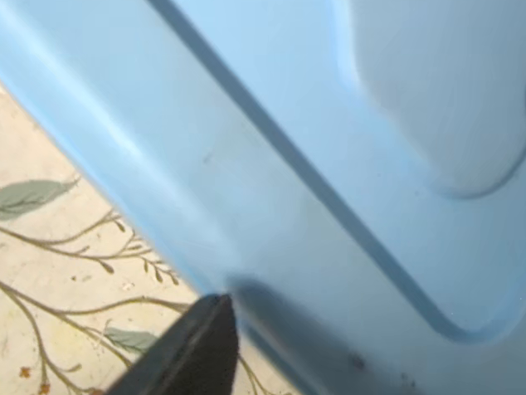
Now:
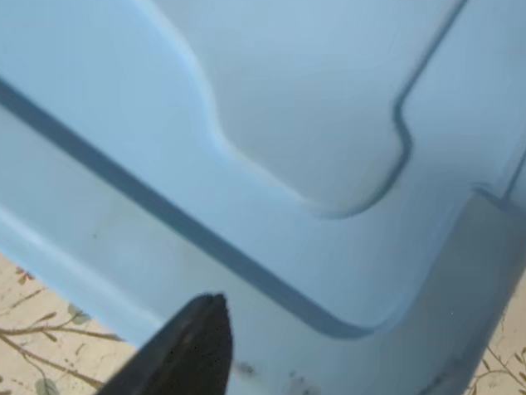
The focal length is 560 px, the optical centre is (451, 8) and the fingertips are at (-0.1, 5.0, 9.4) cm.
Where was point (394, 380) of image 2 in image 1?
out of view
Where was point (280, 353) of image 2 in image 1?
[393, 347]
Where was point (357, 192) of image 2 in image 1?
[483, 175]
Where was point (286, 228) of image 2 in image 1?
[403, 198]
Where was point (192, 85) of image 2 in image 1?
out of view
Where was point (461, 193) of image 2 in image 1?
out of view
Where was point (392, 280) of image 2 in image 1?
[501, 282]
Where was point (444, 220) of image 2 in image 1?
out of view
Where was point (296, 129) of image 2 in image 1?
[432, 84]
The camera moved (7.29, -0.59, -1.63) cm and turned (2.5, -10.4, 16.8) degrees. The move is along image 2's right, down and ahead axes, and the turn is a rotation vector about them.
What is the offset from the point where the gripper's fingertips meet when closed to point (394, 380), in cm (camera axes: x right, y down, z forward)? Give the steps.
Same point in image 1: out of view, so can't triangulate
Depth ≈ 13.8 cm
Right of the camera ≈ -1.4 cm
Down from the camera ≈ 8.6 cm
From the fingertips = (right, down, depth) - fingertips = (-1.4, 8.6, 13.8) - (-0.1, 5.0, 9.4) = (-1.3, 3.6, 4.4) cm
Between the fingers? no
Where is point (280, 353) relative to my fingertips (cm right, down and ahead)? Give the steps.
Same point in image 1: (393, 347)
Lens distortion: small
With the camera's turn undone = (393, 347) rotated by (-2.5, 10.4, -16.8) degrees = (602, 373)
Shift in x = 602 - 280 = 322 px
Pixels from centre = 602 - 451 = 151 px
Depth = (focal length * move right - pixels from centre * move ahead) / shift = (560 * 7.29 - 151 * (-1.63)) / 322 = (4082.4 - (-246.13)) / 322 = 4328.53 / 322 = 13.4 cm
Right of the camera ≈ -4.1 cm
Down from the camera ≈ 7.7 cm
From the fingertips = (right, down, depth) - fingertips = (-4.1, 7.7, 13.4) - (-0.1, 5.0, 9.4) = (-4.0, 2.7, 4.0) cm
Between the fingers? no
